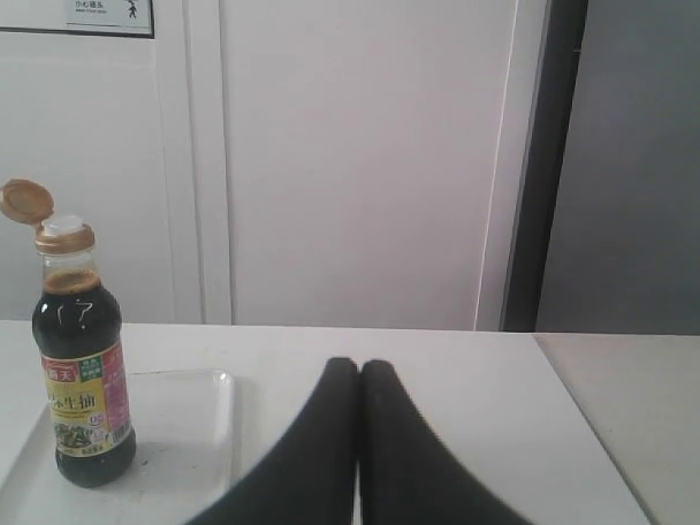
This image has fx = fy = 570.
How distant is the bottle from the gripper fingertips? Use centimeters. Around 40.5cm.
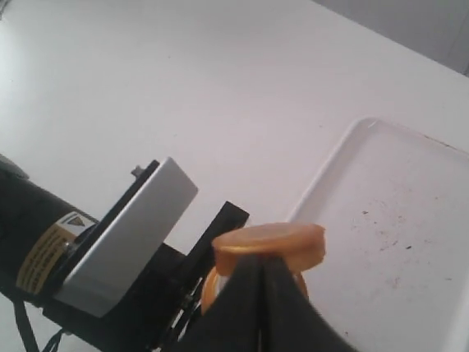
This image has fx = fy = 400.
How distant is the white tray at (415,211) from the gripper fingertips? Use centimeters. Around 35.5cm.
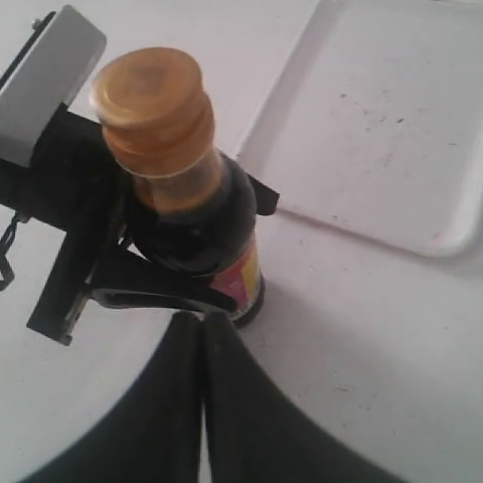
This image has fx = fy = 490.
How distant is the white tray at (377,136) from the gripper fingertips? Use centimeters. Around 37.1cm.
